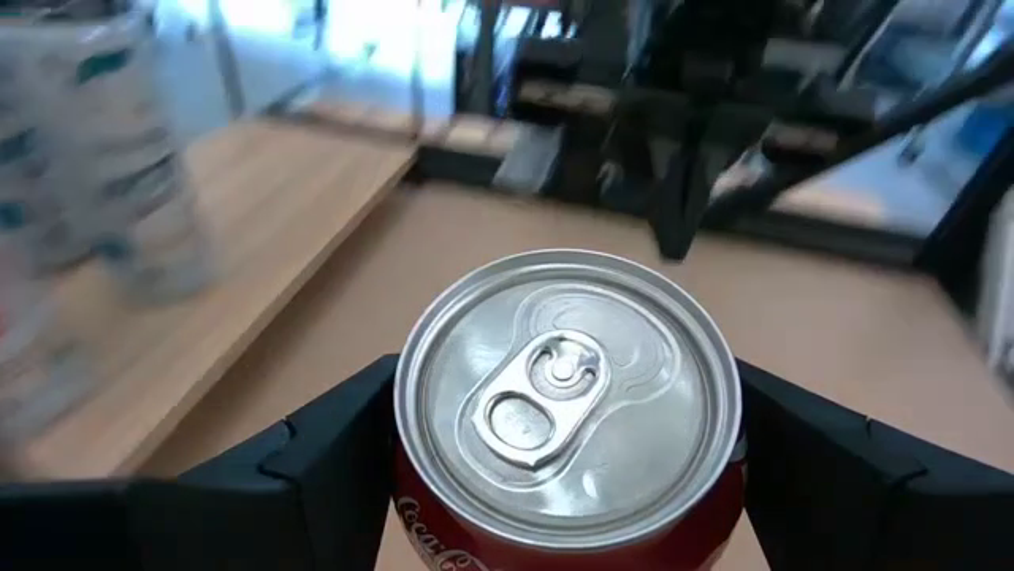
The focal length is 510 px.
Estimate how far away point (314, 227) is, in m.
0.407
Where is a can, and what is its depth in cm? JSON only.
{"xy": [567, 405], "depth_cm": 8.2}
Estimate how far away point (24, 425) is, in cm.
23.7
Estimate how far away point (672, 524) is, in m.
0.073
